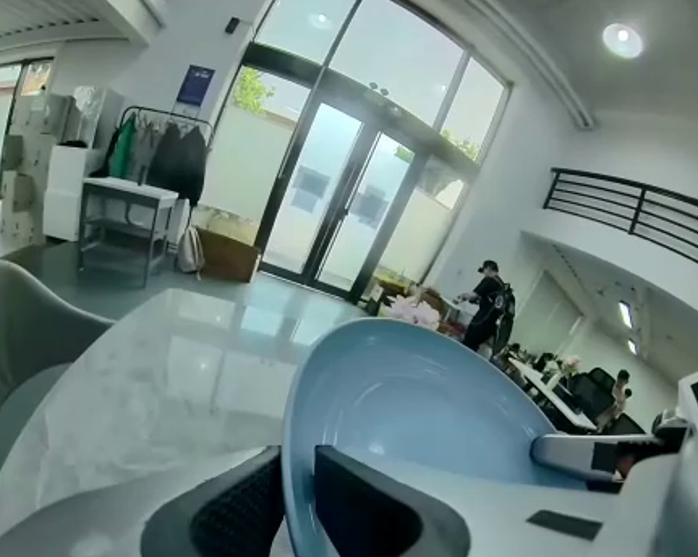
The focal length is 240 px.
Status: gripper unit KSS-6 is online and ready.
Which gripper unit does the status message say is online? The gripper unit that is online is KSS-6.
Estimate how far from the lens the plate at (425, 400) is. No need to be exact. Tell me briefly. The plate at (425, 400) sits 16 centimeters from the camera.
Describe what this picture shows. A robot gripper holds a blue dish beside a glossy table in a bright, high-ceilinged office, with glass doors, a clothes rack and people at the back.
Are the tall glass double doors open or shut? Shut
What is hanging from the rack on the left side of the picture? Clothes are hanging from the rack.
